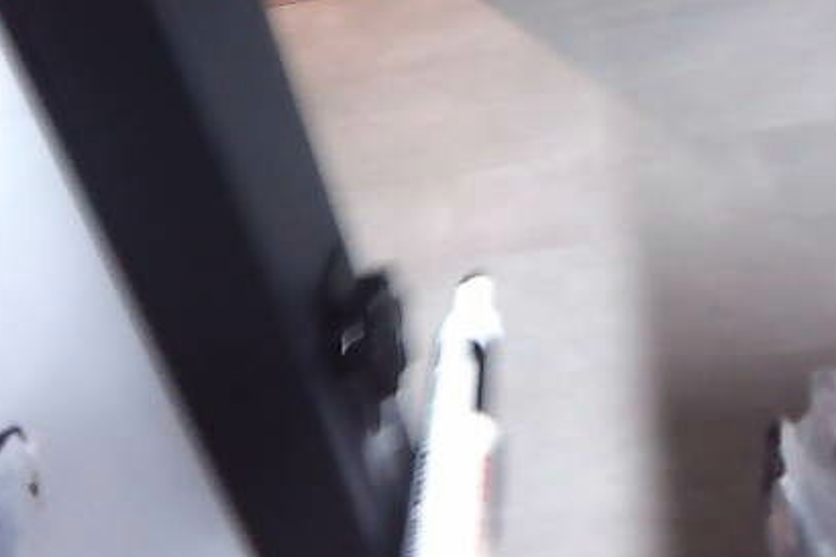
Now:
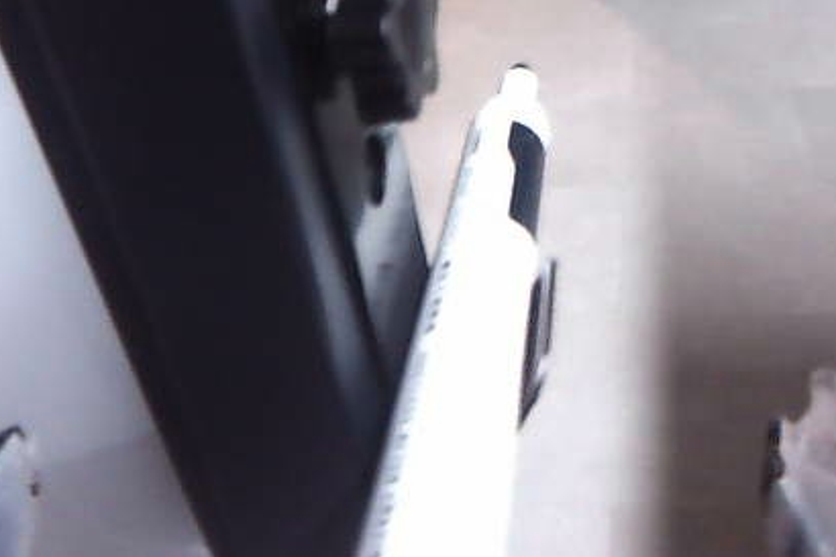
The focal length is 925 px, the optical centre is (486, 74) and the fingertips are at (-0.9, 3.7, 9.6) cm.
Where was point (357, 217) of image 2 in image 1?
[366, 444]
